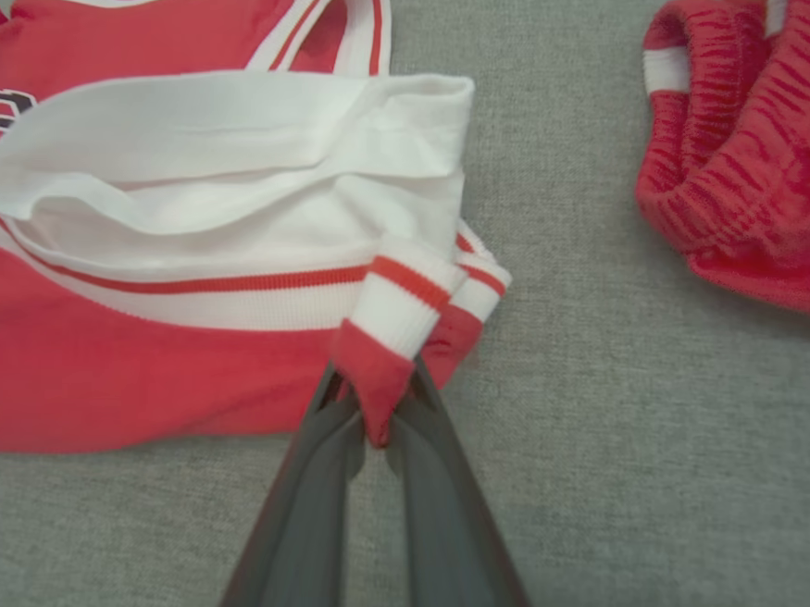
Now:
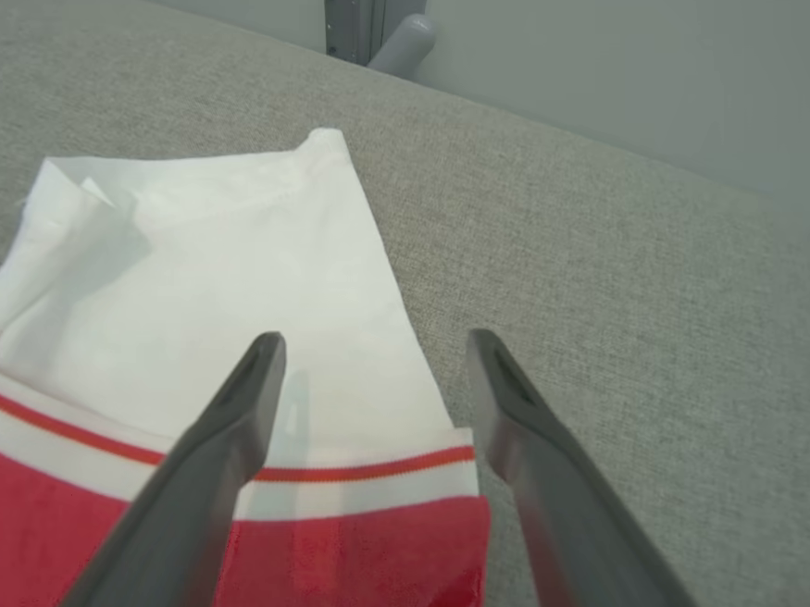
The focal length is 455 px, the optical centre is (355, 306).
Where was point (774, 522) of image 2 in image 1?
[630, 0]
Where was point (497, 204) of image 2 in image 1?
out of view
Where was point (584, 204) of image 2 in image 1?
out of view
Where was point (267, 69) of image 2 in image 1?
out of view
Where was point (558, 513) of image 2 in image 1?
on the gripper
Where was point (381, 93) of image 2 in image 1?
out of view
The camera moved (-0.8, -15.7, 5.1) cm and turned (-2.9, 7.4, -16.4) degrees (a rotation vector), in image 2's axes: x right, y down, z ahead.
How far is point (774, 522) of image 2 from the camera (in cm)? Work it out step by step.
In image 1: (630, 0)
Lens distortion: too large to triangulate
Depth by eye ≈ 12.5 cm
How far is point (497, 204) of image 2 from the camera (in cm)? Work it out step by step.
In image 1: out of view, so can't triangulate
Depth by eye ≈ 16.4 cm
